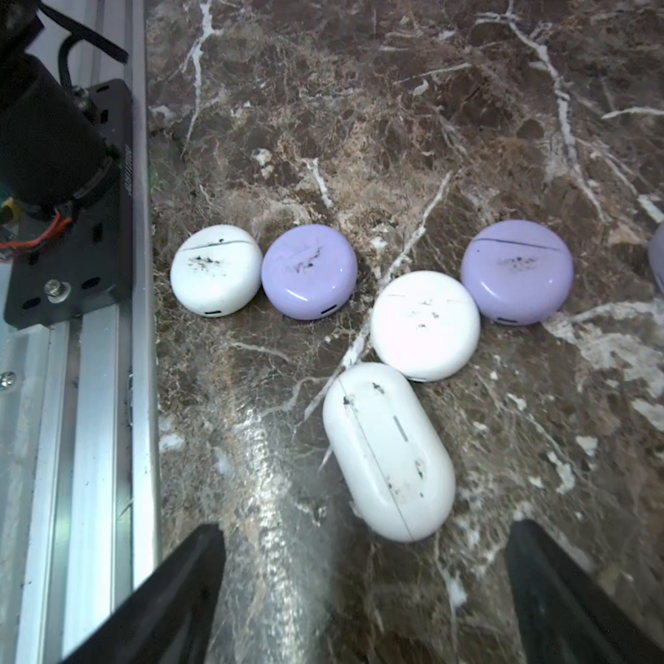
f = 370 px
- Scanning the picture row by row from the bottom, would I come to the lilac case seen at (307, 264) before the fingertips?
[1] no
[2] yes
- 1
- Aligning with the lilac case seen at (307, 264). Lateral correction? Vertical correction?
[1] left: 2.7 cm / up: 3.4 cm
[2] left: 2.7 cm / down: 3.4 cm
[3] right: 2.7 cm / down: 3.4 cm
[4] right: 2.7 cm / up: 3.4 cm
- 1
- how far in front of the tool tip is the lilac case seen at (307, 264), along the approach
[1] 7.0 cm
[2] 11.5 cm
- 2
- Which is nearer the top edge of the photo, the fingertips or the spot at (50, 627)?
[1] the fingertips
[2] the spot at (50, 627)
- 1
